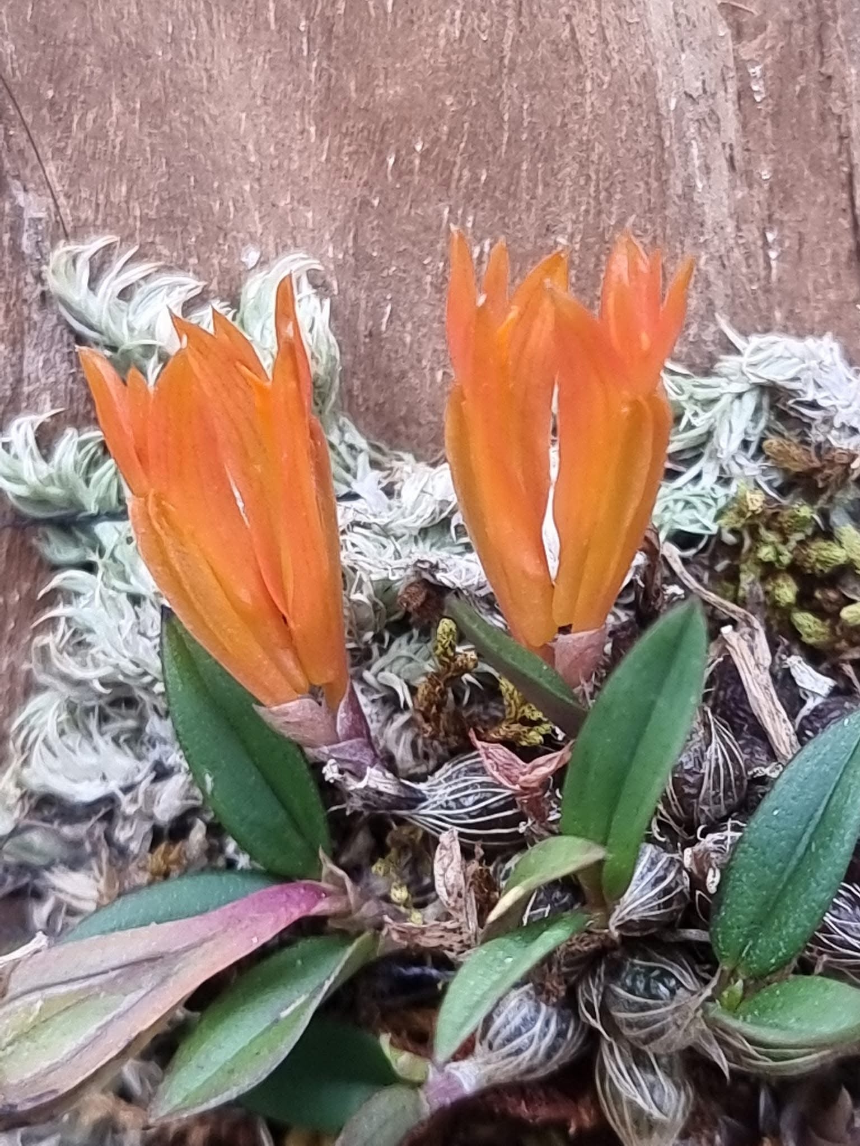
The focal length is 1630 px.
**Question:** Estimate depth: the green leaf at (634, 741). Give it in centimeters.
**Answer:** Maybe 11.0 centimeters.

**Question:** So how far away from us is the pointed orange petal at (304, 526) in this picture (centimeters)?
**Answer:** That's 11.2 centimeters.

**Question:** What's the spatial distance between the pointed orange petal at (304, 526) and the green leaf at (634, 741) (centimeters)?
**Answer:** 2.7 centimeters

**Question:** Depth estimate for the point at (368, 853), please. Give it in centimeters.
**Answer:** The point at (368, 853) sits about 13.1 centimeters away.

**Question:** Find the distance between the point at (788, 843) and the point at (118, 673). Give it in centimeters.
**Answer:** It's about 5.9 centimeters.

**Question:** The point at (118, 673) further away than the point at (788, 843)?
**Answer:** Yes.

